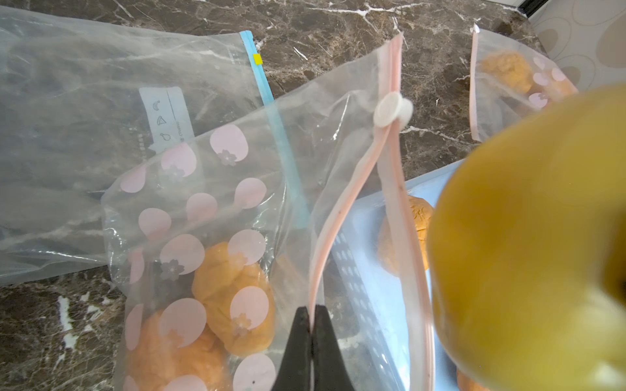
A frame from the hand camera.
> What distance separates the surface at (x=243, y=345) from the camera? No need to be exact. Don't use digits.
fifteen centimetres
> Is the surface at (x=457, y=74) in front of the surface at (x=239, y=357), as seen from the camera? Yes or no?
no
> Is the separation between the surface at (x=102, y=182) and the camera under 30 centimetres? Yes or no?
yes
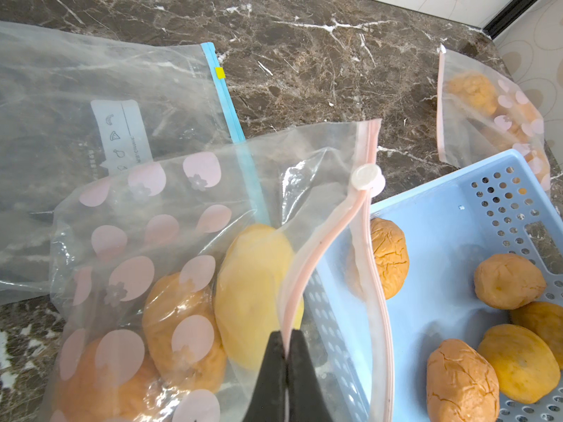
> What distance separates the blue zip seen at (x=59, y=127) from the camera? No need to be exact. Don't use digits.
twenty-two centimetres
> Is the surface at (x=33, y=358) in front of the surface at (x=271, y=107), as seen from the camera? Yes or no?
yes
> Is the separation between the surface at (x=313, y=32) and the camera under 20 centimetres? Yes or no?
no
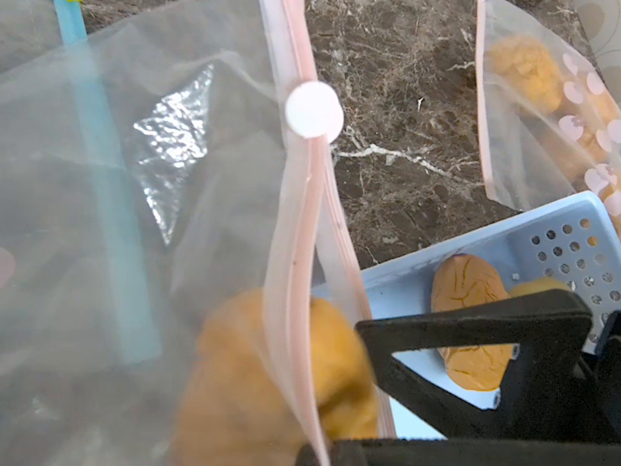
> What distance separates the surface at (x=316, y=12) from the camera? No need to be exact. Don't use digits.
thirty-eight centimetres
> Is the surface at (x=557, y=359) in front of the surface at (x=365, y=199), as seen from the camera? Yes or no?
yes
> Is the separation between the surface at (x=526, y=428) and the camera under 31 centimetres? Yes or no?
yes
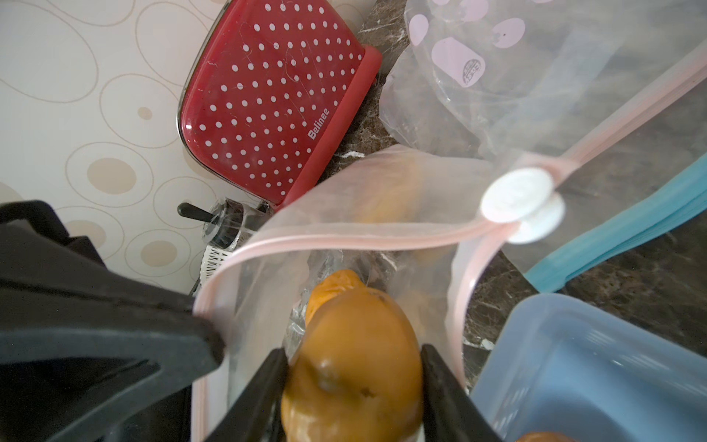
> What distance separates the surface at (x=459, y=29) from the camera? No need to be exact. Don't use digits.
twenty-two centimetres
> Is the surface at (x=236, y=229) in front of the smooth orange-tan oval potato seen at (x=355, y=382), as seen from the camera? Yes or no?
no
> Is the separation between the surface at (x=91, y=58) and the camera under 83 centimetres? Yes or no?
yes
